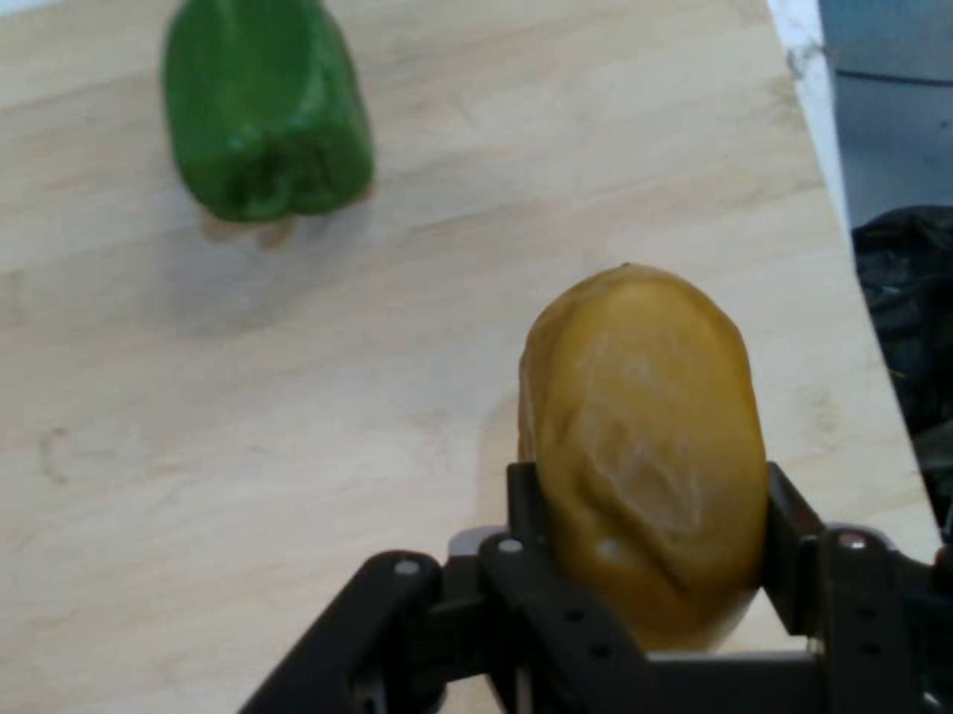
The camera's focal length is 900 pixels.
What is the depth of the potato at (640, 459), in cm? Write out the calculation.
Actual size ≈ 4.3 cm
Edges: (539, 479), (761, 437)
Apparent size = √((761 − 539)² + (479 − 437)²) = 226 px
Distance from the camera = focal length × actual size ÷ apparent size = 900 × 4.3 ÷ 226 = 17.1 cm
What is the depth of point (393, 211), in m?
0.359
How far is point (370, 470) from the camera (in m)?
0.336
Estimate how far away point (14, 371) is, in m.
0.359
